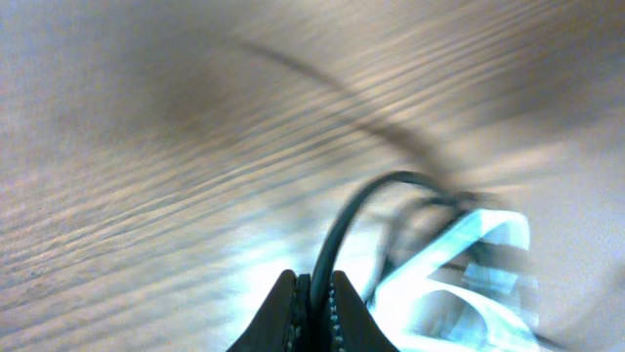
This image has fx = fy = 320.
Need depth of pixel [307, 73] from the camera. [cm] Use a full sentence.
Pixel [307, 73] sits 19.0 cm from the camera.
Need depth of pixel [140, 306] from the camera. [cm] Use a full sentence.
Pixel [140, 306] sits 17.7 cm from the camera.
Need depth of pixel [245, 228] from the camera. [cm] Use a full sentence.
Pixel [245, 228] sits 18.6 cm from the camera.
Need depth of pixel [300, 192] from the camera. [cm] Use a full sentence.
Pixel [300, 192] sits 19.1 cm from the camera.
Need depth of pixel [302, 73] from the camera. [cm] Use a full sentence.
Pixel [302, 73] sits 19.0 cm from the camera.
Need depth of pixel [10, 271] from the camera. [cm] Use a full sentence.
Pixel [10, 271] sits 16.7 cm from the camera.
What's the range from the camera to pixel [598, 231], in cm? Use a full sentence.
The distance between the camera and pixel [598, 231] comes out to 22.7 cm.
